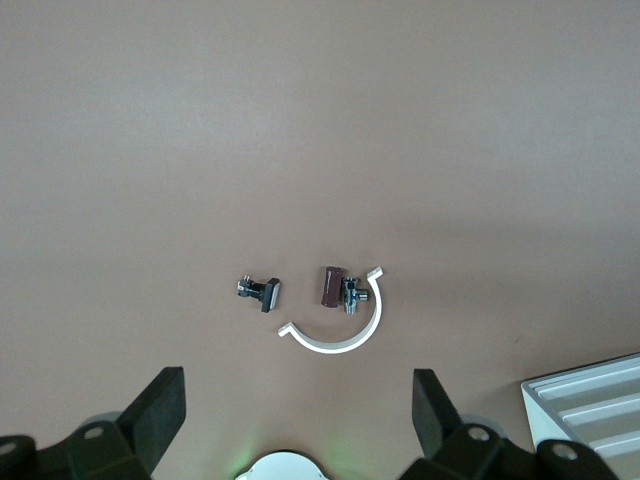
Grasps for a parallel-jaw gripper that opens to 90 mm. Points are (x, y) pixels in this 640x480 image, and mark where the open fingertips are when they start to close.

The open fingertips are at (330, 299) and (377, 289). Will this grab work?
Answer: No

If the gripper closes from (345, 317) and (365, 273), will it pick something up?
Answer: No

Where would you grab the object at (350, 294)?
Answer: [[342, 264], [342, 314]]

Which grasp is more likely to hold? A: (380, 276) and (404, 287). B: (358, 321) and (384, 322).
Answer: B

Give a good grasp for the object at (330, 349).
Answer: [[335, 357], [346, 332]]

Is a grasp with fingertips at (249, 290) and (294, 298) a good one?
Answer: No

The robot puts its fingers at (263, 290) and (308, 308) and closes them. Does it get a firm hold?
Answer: No

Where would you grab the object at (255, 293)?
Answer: [[236, 278], [282, 295]]

